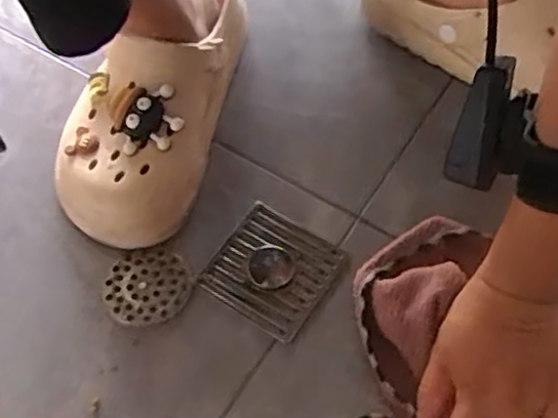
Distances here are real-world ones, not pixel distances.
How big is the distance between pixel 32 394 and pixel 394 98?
1.151 feet

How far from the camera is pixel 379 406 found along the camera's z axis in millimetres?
404

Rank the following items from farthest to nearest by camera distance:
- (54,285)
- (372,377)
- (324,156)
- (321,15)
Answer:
1. (321,15)
2. (324,156)
3. (54,285)
4. (372,377)

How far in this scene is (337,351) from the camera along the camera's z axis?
42.7cm

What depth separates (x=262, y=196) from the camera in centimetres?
49.5

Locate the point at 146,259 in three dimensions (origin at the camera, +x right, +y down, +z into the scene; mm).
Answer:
(-94, 37, 461)

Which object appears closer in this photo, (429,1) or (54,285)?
(54,285)

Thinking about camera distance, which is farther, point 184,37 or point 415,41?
point 415,41

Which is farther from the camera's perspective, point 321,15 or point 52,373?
point 321,15

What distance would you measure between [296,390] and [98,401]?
128mm

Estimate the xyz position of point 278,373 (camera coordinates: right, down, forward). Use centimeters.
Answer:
(-0.1, 10.9, 42.4)

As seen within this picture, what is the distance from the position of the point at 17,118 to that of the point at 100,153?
0.12 metres

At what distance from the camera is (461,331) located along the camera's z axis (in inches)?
15.48

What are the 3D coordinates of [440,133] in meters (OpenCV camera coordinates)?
(0.123, -0.056, 0.512)

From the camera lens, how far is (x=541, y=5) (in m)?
0.50

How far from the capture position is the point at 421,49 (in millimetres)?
550

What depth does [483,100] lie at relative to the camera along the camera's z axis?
1.181 feet

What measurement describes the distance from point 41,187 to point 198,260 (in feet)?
0.45

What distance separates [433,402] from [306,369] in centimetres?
8.3

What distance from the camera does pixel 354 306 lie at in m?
0.44

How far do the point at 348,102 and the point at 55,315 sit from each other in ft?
0.92

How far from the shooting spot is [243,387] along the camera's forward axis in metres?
0.42

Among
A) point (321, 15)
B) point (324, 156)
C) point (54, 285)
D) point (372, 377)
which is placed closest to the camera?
point (372, 377)
